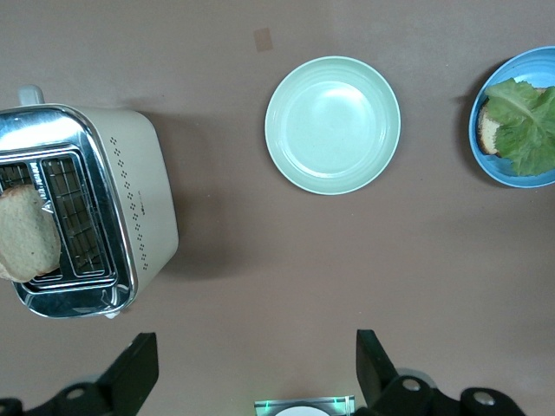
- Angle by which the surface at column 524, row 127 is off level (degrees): 20
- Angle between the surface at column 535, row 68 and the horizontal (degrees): 14
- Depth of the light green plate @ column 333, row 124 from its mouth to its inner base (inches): 0.6
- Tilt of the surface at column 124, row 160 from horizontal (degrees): 89
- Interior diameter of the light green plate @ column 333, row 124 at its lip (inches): 7.3
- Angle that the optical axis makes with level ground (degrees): 76
